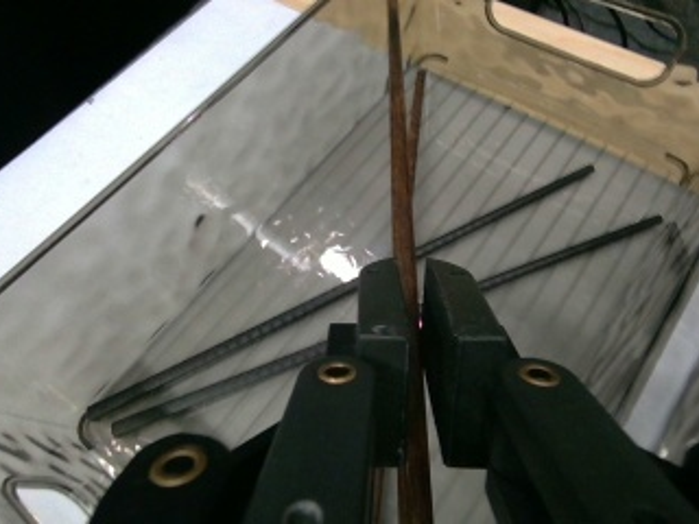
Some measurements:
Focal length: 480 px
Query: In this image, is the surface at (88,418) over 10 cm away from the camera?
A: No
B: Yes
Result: B
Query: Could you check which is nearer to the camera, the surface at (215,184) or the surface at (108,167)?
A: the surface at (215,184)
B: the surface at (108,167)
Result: A
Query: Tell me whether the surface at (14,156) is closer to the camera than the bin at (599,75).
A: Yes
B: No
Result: B
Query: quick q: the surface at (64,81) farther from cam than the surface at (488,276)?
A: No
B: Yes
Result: B
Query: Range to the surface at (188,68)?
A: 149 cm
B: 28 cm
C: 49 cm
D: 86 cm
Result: B
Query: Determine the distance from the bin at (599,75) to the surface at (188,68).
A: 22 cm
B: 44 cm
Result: A
